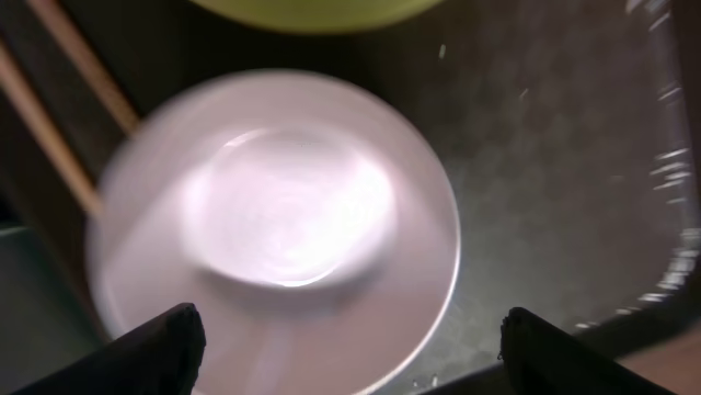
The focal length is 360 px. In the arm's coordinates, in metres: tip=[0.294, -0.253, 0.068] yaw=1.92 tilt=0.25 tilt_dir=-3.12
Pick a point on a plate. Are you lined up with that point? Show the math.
Plate: pixel (276, 221)
Spot straight below the gripper: (339, 240)
Error right in the picture ≈ -0.029 m
Error up in the picture ≈ 0.009 m
Picture right, in the arm's axes = (cos(yaw), sin(yaw)) = (cos(1.92), sin(1.92)) = (-0.342, 0.940)
Picture up, in the arm's axes = (-sin(yaw), cos(yaw)) = (-0.940, -0.342)
Move = error right × picture right + error up × picture up = -0.029 × (-0.342, 0.940) + 0.009 × (-0.940, -0.342) = (0.001, -0.030) m
Goal = tip + move = (0.294, -0.253) + (0.001, -0.030) = (0.295, -0.283) m
Length of the move = √(0.001² + (-0.030)²) = 0.030 m
Lined up (within 0.02 m)? 0.030 ≥ 0.02, so no
